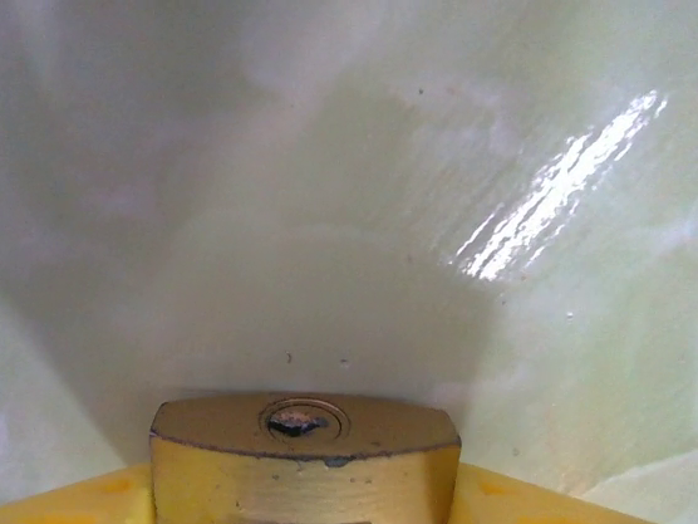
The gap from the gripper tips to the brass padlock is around 2.2 centimetres.
